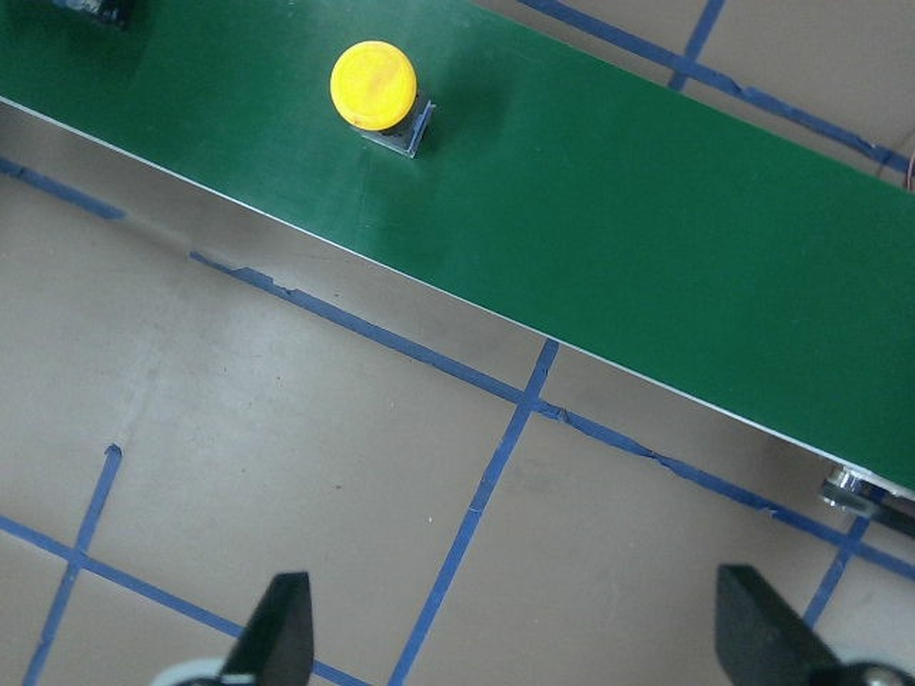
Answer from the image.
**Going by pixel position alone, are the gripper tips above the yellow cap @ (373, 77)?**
No

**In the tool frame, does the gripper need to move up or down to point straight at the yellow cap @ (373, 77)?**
Up

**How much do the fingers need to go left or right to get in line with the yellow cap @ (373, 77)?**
Left by 5cm

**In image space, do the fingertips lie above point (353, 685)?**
Yes

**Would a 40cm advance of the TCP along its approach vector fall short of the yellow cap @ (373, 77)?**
No

